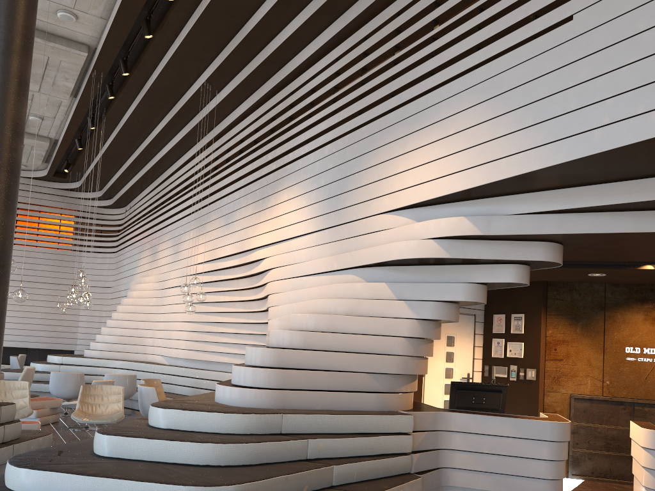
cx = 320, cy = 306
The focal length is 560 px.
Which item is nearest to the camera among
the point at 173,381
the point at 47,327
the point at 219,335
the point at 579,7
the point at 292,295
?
the point at 579,7

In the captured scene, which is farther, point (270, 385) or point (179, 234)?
point (179, 234)

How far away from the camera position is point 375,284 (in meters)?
5.67

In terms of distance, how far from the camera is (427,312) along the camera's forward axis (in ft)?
17.7

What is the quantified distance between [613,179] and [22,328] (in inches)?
662

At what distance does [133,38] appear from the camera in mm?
8775

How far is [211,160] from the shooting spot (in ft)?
35.2

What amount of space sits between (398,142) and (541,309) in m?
3.26

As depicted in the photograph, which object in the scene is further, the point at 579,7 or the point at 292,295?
the point at 292,295

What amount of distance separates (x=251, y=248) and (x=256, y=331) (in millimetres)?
1587

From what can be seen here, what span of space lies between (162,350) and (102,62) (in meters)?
5.62

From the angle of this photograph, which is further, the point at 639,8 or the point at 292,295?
the point at 292,295

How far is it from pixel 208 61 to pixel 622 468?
8205mm

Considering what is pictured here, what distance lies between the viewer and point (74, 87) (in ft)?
35.6

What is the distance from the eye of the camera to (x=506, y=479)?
17.7ft

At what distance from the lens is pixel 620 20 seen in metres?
3.72

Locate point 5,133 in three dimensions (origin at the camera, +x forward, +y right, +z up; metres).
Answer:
(5.46, -3.06, 1.68)

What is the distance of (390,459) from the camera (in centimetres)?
495

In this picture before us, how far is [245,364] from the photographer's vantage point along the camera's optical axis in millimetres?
5321

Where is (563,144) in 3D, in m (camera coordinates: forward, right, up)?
(4.01, 1.72, 1.15)

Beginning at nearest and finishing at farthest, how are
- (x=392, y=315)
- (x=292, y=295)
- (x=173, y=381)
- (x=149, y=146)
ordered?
(x=392, y=315) → (x=292, y=295) → (x=173, y=381) → (x=149, y=146)

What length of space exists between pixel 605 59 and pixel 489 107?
101 cm

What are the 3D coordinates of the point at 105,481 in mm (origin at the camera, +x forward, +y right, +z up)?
(3655, -1398, -1132)
